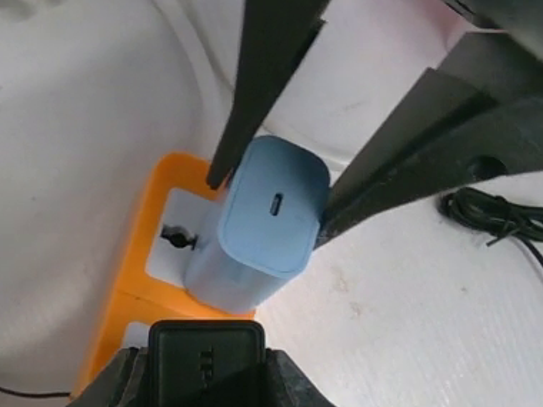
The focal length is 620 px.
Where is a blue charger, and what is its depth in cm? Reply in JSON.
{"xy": [256, 237], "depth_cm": 17.1}
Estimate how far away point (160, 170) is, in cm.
21.4
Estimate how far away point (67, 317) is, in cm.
23.4
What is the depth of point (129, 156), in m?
0.24
